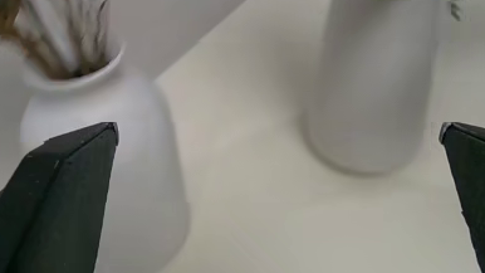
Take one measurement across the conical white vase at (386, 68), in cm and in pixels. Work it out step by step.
Physical size ~ 6.9 cm
Edge pixels: (320, 58), (432, 76)
Size in pixels = sqrt((432 - 320)**2 + (76 - 58)**2) = 113 px
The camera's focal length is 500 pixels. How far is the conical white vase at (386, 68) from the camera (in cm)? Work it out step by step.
Depth = focal length * physical size / size in pixels = 500 * 6.9 / 113 = 30.5 cm
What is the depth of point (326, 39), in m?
0.291
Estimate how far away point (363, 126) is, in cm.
30.2
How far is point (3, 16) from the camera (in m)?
0.202
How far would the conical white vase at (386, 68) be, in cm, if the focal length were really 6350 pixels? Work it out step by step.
Depth = focal length * physical size / size in pixels = 6350 * 6.9 / 113 = 387.7 cm
